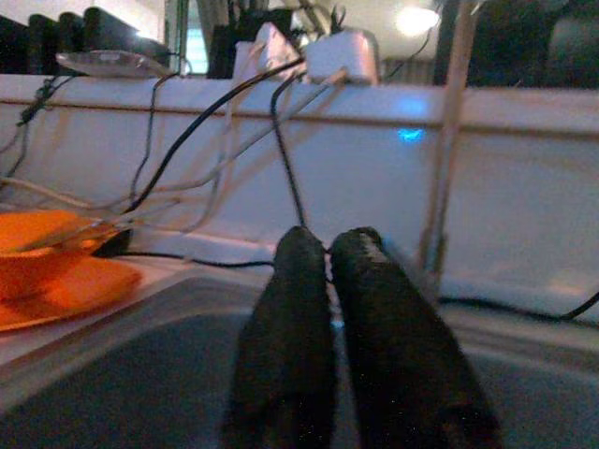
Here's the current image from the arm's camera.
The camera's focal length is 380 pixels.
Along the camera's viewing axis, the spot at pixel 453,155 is thirty-five centimetres out.
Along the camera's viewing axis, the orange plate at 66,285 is thirty-five centimetres out.
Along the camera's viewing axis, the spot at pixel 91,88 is fifty centimetres out.
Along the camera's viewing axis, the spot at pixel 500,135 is thirty-seven centimetres out.
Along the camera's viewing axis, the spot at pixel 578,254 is thirty-seven centimetres out.
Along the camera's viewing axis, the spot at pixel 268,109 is forty-three centimetres out.
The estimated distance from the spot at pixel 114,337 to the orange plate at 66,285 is ten centimetres.
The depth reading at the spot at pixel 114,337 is twenty-nine centimetres.
